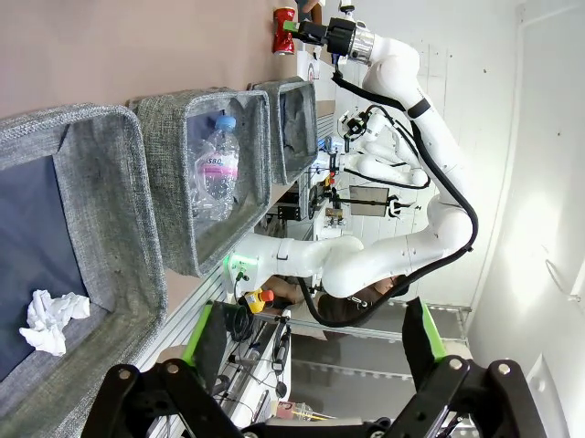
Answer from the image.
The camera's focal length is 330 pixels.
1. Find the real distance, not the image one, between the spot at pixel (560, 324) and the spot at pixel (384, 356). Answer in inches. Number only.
72.8
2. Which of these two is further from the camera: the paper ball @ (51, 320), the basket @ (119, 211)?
basket
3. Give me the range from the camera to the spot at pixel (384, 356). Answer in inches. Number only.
124.9
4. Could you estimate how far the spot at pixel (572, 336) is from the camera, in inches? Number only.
62.2
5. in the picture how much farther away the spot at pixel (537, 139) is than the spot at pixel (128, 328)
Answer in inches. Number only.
79.4
